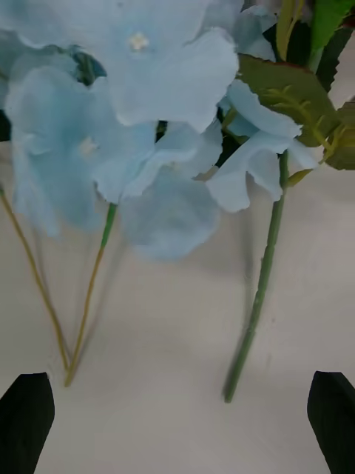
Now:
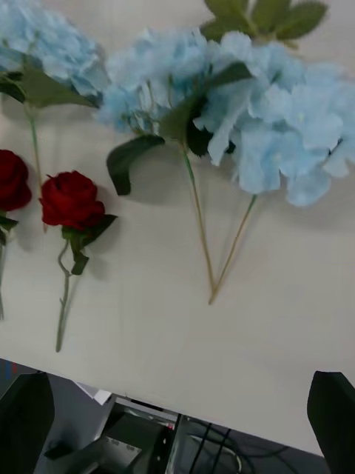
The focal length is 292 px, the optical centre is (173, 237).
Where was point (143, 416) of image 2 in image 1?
out of view
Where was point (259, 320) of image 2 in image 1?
[142, 410]
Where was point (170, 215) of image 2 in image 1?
out of view
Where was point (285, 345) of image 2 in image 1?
[182, 444]
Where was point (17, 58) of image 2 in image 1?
out of view
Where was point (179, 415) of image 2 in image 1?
out of view
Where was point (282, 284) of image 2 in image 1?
[170, 359]
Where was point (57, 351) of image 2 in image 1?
out of view
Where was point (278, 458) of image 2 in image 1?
out of view
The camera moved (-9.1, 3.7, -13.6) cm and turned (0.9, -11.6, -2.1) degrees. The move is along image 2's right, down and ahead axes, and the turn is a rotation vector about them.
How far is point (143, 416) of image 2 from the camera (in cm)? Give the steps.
In image 1: out of view, so can't triangulate
Estimated depth: about 68.0 cm
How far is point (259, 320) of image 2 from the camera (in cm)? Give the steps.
In image 1: (142, 410)
Lens distortion: small
Without the rotation = (142, 410) rotated by (-0.9, 11.6, 2.1) degrees = (195, 416)
Shift in y = 416 - 320 = 96 px
Pixels from centre = 416 - 237 = 179 px
Depth = (focal length * move down - pixels from centre * move ahead) / shift = (292 * 3.7 - 179 * (-13.6)) / 96 = (1080.4 - (-2434.4)) / 96 = 3514.8 / 96 = 36.6 cm
